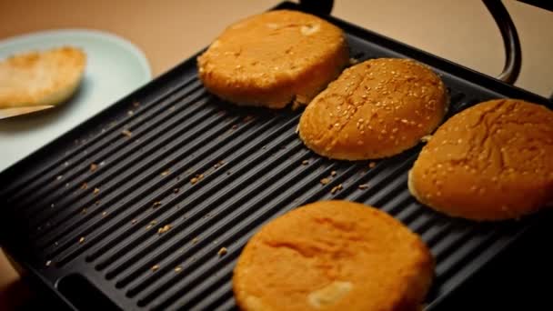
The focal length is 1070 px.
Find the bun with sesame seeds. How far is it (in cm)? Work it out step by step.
Location: (374, 111)
Edge pixels: (299, 136), (445, 87)
Apparent span = √((445 − 299)² + (136 − 87)²) = 154 px
Physical span ≈ 10.0 cm
Distance = focal length × physical span / apparent span = 1070 × 10.0 / 154 = 69.5 cm
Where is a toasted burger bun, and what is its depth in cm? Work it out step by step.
Location: (274, 59)
Edge pixels: (199, 72), (346, 46)
Apparent span = √((346 − 199)² + (72 − 46)²) = 149 px
Physical span ≈ 10.6 cm
Distance = focal length × physical span / apparent span = 1070 × 10.6 / 149 = 76.1 cm
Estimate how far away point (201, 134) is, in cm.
75.2
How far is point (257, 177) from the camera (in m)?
0.70
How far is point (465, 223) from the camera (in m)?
0.64
